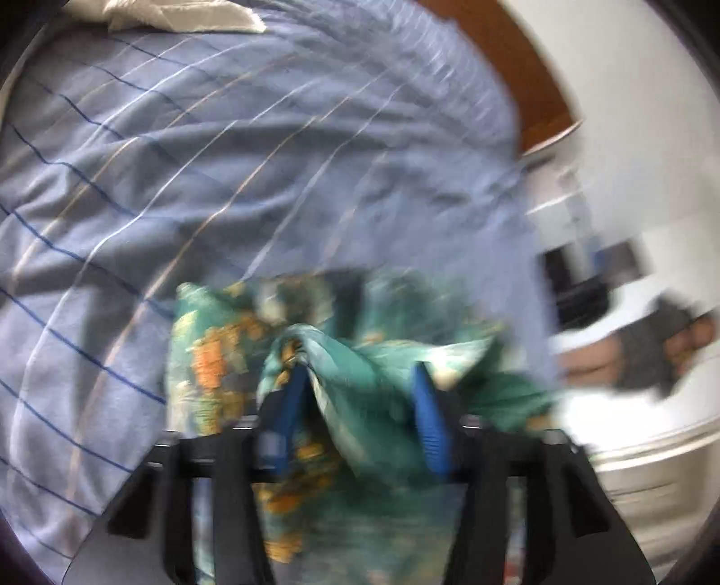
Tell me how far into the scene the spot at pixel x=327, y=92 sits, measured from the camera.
Looks like 267 mm.
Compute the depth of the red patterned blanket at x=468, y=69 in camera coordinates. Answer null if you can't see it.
null
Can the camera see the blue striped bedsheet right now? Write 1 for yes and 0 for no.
1
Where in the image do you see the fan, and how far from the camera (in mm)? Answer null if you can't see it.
null
